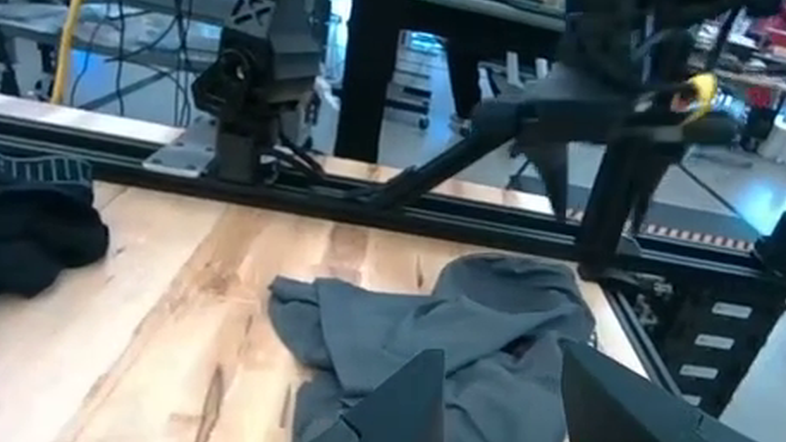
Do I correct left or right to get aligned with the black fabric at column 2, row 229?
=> left
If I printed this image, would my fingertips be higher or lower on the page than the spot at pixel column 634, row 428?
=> higher
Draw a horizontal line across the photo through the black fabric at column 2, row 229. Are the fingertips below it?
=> yes
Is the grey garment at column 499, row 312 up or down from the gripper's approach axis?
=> down
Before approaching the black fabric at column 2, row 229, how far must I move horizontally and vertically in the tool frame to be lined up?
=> 29.9 centimetres left, then 3.6 centimetres down
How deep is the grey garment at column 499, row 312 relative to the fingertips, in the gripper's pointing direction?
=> approximately 26.7 centimetres
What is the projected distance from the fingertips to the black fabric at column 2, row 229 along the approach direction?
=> approximately 23.8 centimetres
